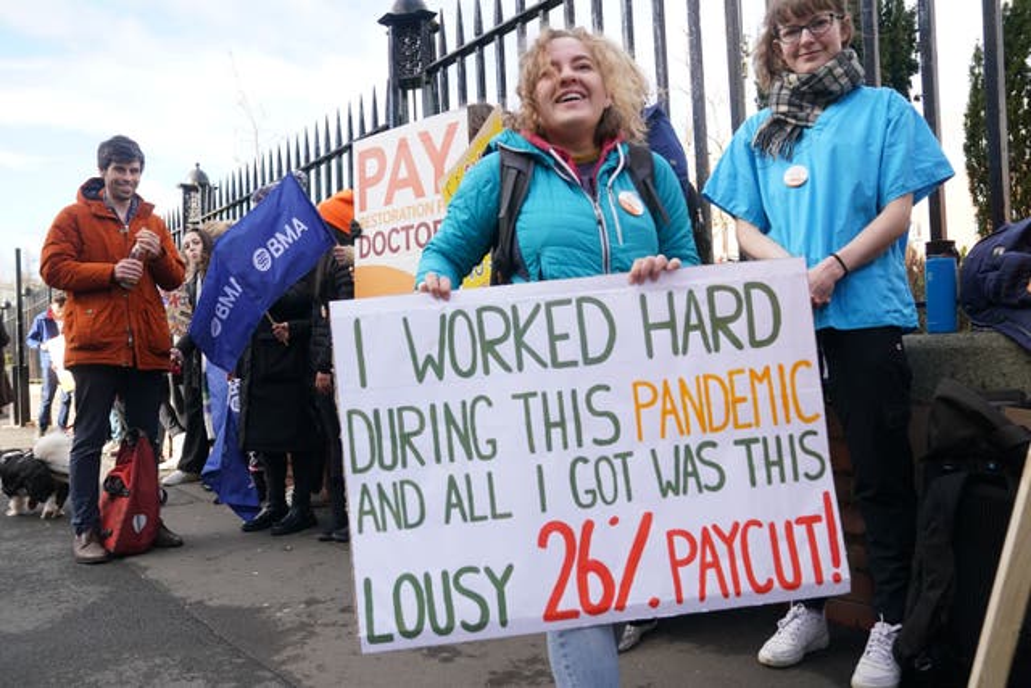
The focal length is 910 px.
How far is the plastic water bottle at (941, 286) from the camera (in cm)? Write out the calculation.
Opposite edges: (940, 239), (942, 334)
Physical span ≈ 31.3 cm
Apparent span = √((942 - 940)² + (334 - 239)²) = 95 px
Distance = focal length × physical span / apparent span = 910 × 31.3 / 95 = 299.8 cm
